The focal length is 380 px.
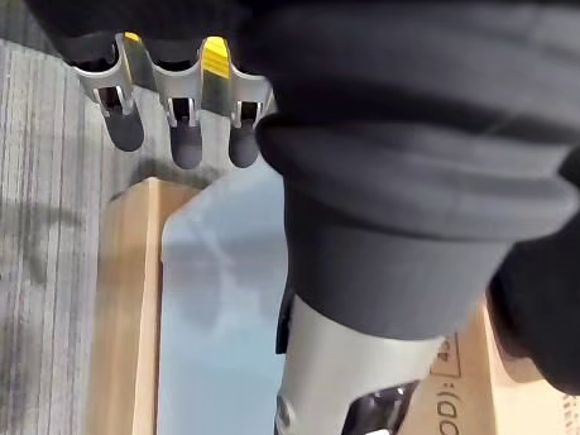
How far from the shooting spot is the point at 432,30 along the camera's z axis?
49 millimetres

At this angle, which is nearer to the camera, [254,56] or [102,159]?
[254,56]

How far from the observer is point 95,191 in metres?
0.552

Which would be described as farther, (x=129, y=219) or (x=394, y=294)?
(x=129, y=219)

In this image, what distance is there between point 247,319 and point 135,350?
23.2 centimetres

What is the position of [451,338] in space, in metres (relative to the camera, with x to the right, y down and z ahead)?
(0.083, 0.063, 0.205)

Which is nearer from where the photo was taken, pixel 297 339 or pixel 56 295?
pixel 297 339

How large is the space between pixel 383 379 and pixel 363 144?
51 mm

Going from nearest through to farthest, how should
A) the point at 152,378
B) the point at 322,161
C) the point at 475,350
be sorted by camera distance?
the point at 322,161 → the point at 475,350 → the point at 152,378

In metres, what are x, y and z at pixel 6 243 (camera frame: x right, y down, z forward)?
(-0.371, 0.034, 0.473)

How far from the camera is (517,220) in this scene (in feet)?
0.207

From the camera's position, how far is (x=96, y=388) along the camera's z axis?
514 millimetres

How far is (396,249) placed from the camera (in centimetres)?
6.5

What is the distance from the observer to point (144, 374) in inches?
18.35

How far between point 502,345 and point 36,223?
1.787 feet

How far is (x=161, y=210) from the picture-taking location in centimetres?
51.2

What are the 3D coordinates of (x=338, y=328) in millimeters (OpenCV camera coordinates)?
(9, 22, 77)

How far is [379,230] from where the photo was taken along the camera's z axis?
0.064 meters

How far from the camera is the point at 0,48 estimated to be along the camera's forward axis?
498 millimetres

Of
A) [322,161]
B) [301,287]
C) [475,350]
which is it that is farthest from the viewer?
[475,350]

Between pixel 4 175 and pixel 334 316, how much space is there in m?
0.566

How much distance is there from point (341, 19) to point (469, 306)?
5.8cm

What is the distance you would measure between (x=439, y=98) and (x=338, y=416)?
0.073 meters
